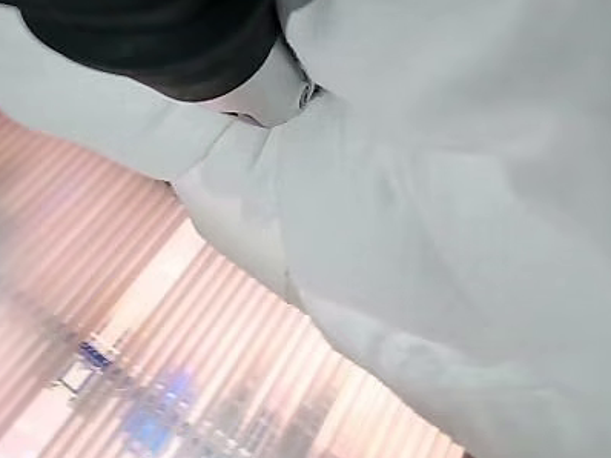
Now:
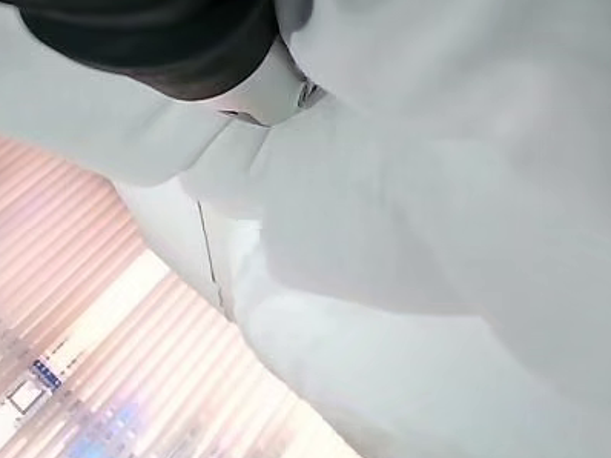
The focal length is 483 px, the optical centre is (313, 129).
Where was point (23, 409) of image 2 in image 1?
[76, 389]
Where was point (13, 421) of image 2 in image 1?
[67, 402]
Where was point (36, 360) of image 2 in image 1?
[82, 342]
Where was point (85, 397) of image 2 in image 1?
[134, 373]
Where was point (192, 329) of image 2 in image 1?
[229, 300]
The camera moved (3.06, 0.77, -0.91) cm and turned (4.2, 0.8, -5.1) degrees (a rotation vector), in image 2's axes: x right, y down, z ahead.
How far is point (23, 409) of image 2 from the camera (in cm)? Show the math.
Match in image 1: (76, 389)
Lens distortion: small
With the camera's turn undone = (76, 389) rotated by (-4.2, -0.8, 5.1) degrees = (32, 415)
Disparity in x = 32 - 23 = 9 px, too small to triangulate
Depth by eye: about 121.2 cm
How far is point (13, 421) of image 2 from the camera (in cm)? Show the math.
Match in image 1: (67, 402)
Lens distortion: small
With the camera's turn undone = (67, 402) rotated by (-4.2, -0.8, 5.1) degrees = (21, 428)
Disparity in x = 21 - 13 = 8 px, too small to triangulate
Depth by eye: about 119.7 cm
